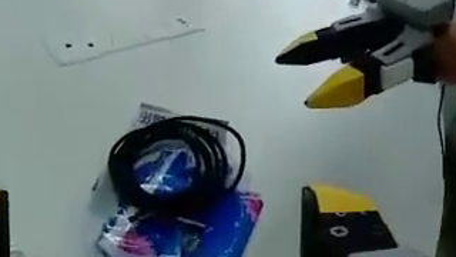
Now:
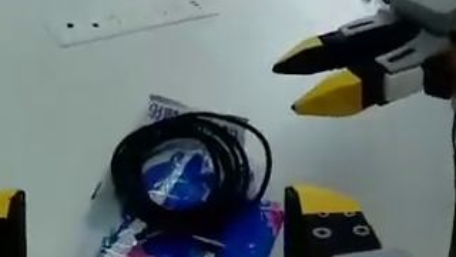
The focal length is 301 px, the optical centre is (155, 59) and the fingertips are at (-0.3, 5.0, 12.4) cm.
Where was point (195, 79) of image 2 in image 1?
[183, 88]
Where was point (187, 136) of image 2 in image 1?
[173, 138]
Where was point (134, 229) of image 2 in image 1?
[128, 213]
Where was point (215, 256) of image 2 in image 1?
[200, 236]
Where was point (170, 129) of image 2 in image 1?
[157, 132]
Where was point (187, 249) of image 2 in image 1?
[175, 230]
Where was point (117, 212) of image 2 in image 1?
[114, 201]
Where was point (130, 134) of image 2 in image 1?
[123, 137]
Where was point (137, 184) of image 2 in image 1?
[130, 177]
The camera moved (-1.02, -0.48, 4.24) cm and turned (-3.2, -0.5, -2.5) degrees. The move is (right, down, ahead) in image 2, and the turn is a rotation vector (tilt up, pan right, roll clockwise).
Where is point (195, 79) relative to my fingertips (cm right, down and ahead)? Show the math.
In image 1: (183, 88)
Lens distortion: too large to triangulate
Depth by eye ~ 35.9 cm
Right of the camera ~ 4.9 cm
Down from the camera ~ 2.3 cm
Offset = (right, down, depth) - fingertips = (4.9, 2.3, 35.9) - (-0.3, 5.0, 12.4) = (5.2, -2.7, 23.5) cm
Is that point where the fingertips would close? no
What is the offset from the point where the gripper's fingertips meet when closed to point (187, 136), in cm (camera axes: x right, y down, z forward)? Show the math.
In image 1: (173, 138)
Lens distortion: small
With the camera's turn undone = (173, 138) rotated by (3.2, 0.5, 2.5) degrees = (172, 121)
Parallax in x = 172 - 187 = -15 px
Pixels from centre = 172 - 155 = 17 px
Depth = (focal length * move right - pixels from centre * move ahead) / parallax = (301 * (-1.02) - 17 * 4.24) / (-15) = (-307.02 - 72.08) / (-15) = -379.1 / (-15) = 25.3 cm
Right of the camera ~ 2.8 cm
Down from the camera ~ 6.6 cm
Offset = (right, down, depth) - fingertips = (2.8, 6.6, 25.3) - (-0.3, 5.0, 12.4) = (3.1, 1.6, 12.9) cm
Is that point where the fingertips would close? no
